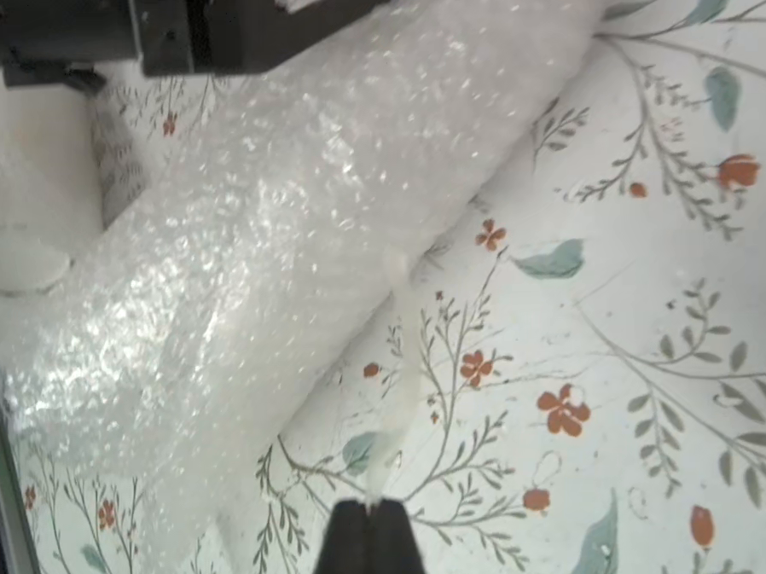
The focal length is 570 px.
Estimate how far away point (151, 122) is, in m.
0.440
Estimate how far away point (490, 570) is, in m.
0.198
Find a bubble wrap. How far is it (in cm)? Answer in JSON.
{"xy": [174, 352], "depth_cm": 21.6}
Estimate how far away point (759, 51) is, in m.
0.197
